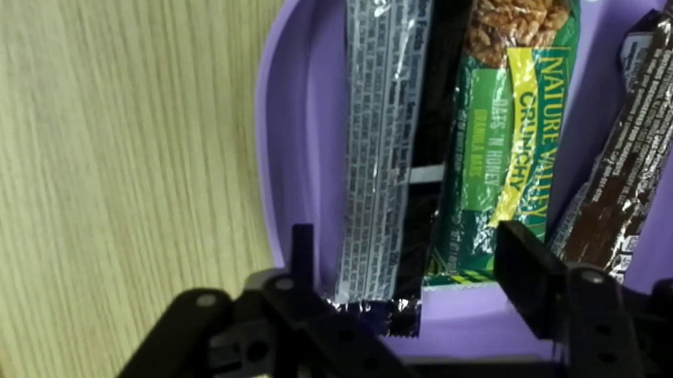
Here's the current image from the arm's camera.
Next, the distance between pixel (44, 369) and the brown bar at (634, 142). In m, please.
0.261 m
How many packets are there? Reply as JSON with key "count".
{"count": 3}
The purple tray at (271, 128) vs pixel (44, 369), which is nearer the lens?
The purple tray at (271, 128)
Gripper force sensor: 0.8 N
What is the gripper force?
The gripper force is 0.8 N.
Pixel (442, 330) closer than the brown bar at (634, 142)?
No
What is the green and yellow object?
It is a Nature Valley Oats 'n Honey crunchy granola bar in its wrapper.
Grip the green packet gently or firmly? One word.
Gently
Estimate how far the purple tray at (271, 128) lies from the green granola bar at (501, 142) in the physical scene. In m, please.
0.081 m
